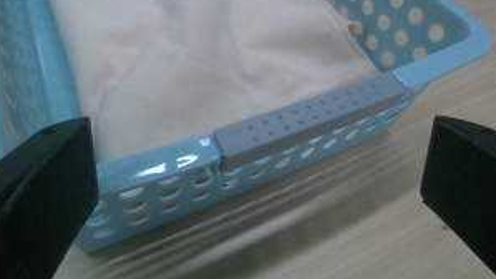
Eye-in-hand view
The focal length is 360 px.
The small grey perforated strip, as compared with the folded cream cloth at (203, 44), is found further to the right in the image.
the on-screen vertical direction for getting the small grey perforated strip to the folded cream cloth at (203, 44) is up
